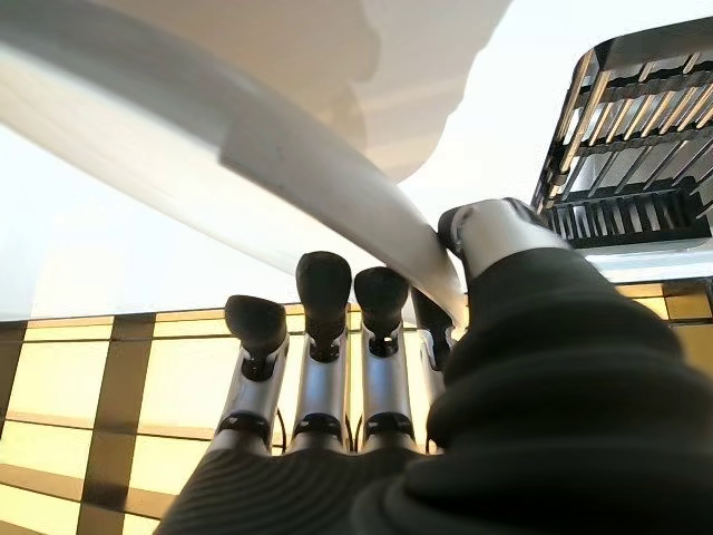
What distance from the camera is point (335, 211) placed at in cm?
7.5

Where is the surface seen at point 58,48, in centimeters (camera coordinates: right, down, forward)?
(-5.3, -4.1, 6.1)

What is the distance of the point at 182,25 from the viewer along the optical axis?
144mm

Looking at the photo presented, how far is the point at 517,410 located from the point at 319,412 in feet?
0.25

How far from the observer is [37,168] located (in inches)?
10.08

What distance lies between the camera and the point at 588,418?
0.137 ft

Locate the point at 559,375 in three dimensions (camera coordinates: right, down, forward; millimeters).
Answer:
(26, 13, 43)

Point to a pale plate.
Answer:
(202, 134)

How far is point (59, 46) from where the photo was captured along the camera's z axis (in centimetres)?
6.1

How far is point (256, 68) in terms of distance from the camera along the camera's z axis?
0.16 meters

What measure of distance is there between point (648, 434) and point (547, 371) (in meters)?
0.01

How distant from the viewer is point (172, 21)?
5.61 inches

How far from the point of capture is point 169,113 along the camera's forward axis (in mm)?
65
